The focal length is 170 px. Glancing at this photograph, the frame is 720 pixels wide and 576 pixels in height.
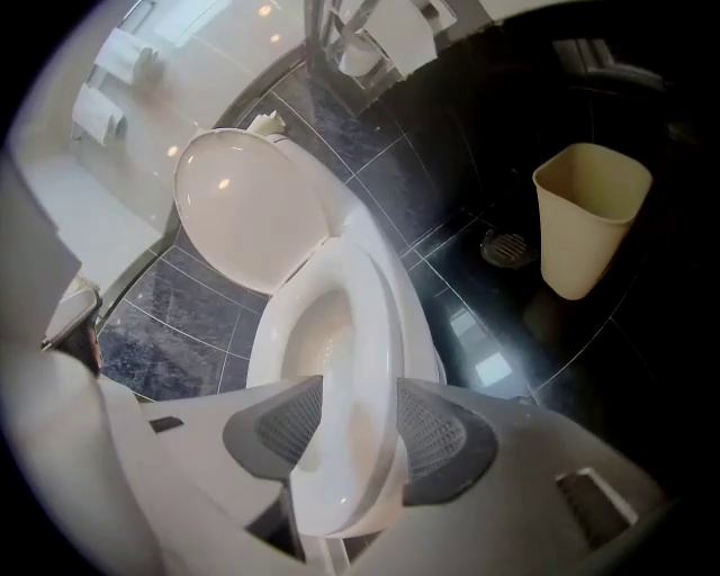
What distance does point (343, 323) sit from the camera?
16.86 inches

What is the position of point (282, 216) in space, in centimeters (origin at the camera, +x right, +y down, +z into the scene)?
(-18.0, -17.6, 35.0)

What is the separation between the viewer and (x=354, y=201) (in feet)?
1.429

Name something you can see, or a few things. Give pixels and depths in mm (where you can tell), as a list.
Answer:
- black floor [506,325]: 389 mm
- beige bin [590,214]

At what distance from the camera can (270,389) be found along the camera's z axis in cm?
7.4

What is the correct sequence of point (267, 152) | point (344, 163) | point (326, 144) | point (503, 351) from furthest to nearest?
point (344, 163)
point (326, 144)
point (503, 351)
point (267, 152)

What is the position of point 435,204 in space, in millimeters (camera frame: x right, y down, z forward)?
(323, -389, 657)

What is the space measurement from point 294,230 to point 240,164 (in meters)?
0.200

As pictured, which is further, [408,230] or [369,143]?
[408,230]

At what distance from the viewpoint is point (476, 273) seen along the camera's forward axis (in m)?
0.519

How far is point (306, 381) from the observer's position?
0.092 m

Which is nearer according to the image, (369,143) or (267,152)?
(267,152)

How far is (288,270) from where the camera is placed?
1.379ft

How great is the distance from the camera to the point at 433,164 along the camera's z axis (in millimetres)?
540

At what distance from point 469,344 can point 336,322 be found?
0.386 meters

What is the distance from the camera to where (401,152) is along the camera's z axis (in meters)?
0.497

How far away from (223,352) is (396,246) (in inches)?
32.53

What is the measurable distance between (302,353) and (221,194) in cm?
43.9
